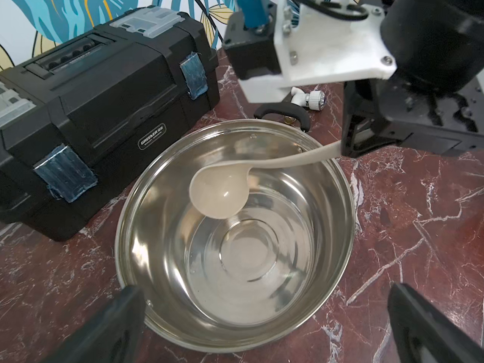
Say whether the arm needs to shift left or right to align with the pot at x=146, y=238.
left

Could you estimate how far the pot at x=146, y=238 is from the camera, in m?
~0.306 m

